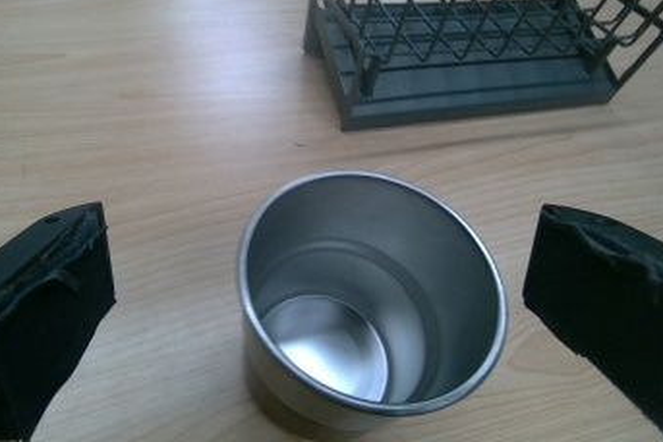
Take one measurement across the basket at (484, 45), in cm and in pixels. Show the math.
True span ~ 23.2 cm
Edges: (321, 55), (650, 55)
Span in the image = 650 - 321 = 329 px
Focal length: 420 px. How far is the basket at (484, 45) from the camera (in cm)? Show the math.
Depth = focal length * true span / span in the image = 420 * 23.2 / 329 = 29.6 cm
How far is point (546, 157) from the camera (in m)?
0.284
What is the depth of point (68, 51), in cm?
30.7
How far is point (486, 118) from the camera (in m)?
0.304
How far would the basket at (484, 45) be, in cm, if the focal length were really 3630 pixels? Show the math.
Depth = focal length * true span / span in the image = 3630 * 23.2 / 329 = 256.0 cm
